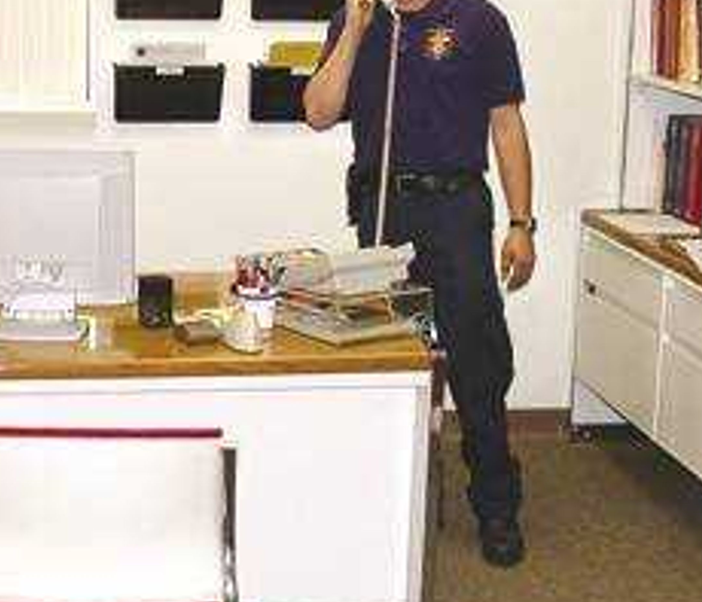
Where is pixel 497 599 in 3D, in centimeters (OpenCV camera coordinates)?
(37, 76, 435)

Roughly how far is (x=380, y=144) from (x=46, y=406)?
1362mm

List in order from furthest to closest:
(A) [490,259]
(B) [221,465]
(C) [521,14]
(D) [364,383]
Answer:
1. (C) [521,14]
2. (A) [490,259]
3. (D) [364,383]
4. (B) [221,465]

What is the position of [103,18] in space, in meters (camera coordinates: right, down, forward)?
(-0.75, -0.86, 5.22)

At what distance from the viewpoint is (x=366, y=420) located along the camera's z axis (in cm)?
378

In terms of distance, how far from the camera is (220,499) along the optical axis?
2837 millimetres

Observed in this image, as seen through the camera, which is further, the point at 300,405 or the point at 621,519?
the point at 621,519

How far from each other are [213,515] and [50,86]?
2.70m

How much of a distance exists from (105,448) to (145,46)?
2714 millimetres

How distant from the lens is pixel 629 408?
5.25m

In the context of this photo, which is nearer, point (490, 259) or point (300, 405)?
point (300, 405)

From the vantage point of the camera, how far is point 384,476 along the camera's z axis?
3.82 meters

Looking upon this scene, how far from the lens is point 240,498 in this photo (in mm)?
3776

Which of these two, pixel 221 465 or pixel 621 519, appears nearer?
pixel 221 465

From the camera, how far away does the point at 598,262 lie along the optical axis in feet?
18.0

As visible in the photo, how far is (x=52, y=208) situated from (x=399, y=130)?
1214 millimetres

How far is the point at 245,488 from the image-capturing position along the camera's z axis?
12.4ft

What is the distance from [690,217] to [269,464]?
209cm

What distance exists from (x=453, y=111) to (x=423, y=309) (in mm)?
815

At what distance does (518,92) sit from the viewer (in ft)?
15.0

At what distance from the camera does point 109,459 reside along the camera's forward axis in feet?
9.00

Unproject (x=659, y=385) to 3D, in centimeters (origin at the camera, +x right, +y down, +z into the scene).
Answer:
(90, 25, 500)

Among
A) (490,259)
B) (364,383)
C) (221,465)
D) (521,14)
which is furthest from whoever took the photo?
(521,14)
